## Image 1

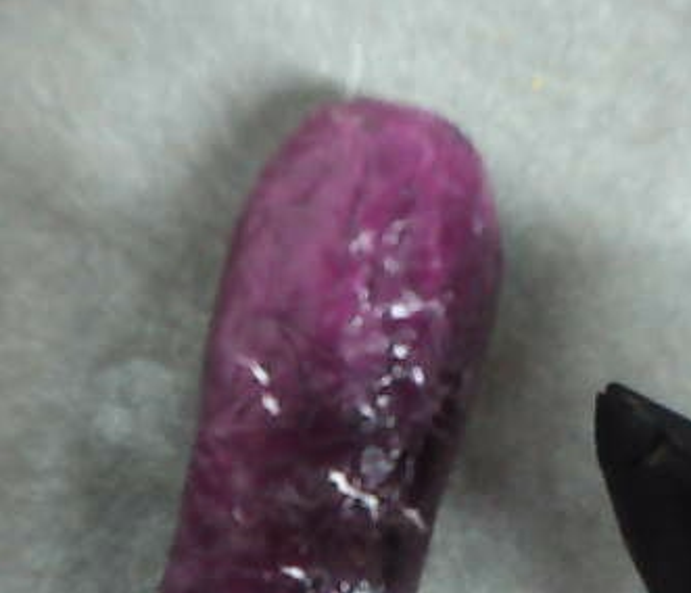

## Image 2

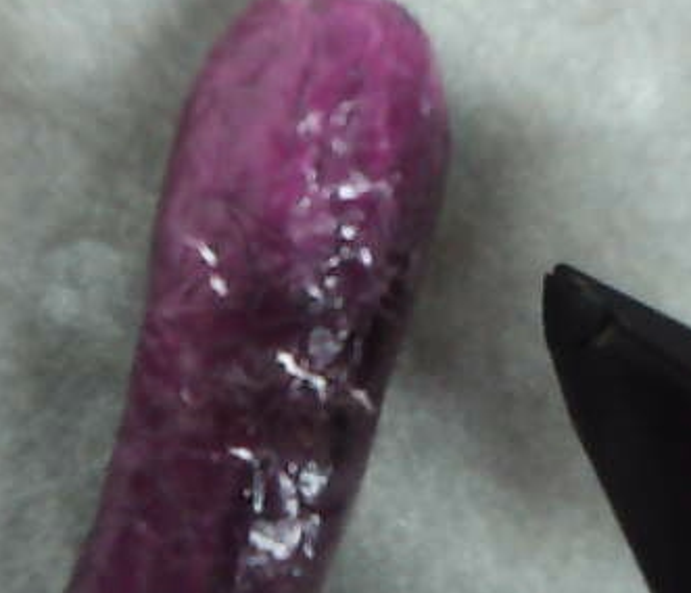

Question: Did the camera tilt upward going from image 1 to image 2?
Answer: no

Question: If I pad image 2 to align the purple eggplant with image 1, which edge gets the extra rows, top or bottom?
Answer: top

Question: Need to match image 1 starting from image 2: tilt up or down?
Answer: up

